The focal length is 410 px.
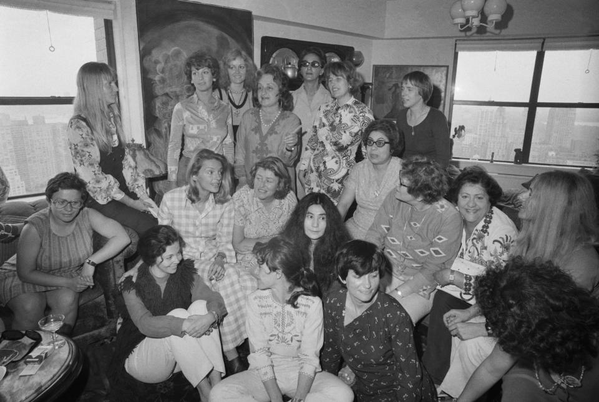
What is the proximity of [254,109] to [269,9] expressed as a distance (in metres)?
1.78

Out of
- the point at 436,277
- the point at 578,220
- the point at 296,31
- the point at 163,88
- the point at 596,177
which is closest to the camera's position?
the point at 578,220

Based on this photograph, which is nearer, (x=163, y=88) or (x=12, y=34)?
(x=12, y=34)

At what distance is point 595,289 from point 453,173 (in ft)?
7.71

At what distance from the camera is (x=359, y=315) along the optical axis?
2.05 meters

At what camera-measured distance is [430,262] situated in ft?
8.70

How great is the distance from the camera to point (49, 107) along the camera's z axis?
3539 mm

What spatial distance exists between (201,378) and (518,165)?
608cm

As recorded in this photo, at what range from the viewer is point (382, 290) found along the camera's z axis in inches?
108

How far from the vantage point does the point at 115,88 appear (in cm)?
300

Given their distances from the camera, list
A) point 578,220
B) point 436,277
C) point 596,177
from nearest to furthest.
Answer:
point 578,220, point 436,277, point 596,177

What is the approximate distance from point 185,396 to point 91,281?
972 millimetres

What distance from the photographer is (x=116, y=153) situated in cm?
310

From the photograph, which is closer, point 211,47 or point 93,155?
point 93,155

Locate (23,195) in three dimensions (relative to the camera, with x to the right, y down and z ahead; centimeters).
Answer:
(-236, -5, 347)

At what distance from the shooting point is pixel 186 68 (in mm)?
3637

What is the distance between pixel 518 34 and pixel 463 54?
2.71 ft

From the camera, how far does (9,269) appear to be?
262cm

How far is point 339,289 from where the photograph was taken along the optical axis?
230cm

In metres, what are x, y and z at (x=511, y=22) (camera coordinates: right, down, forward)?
(3.16, -2.65, 6.02)

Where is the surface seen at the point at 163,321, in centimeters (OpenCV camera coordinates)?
(-75, 66, 223)

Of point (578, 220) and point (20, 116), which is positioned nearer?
point (578, 220)

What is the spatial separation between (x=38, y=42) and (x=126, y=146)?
1.20m
